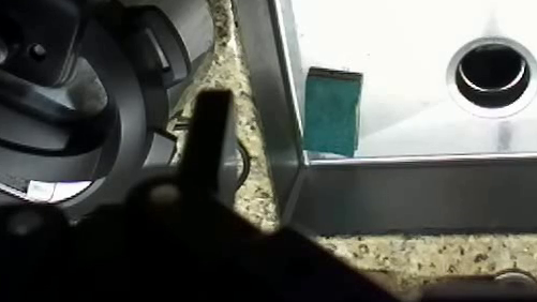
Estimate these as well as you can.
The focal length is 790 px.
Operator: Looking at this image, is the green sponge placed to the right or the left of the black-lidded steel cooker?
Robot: right
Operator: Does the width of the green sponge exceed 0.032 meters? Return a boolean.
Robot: true
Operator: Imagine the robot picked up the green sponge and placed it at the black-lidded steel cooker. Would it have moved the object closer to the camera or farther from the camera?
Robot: closer
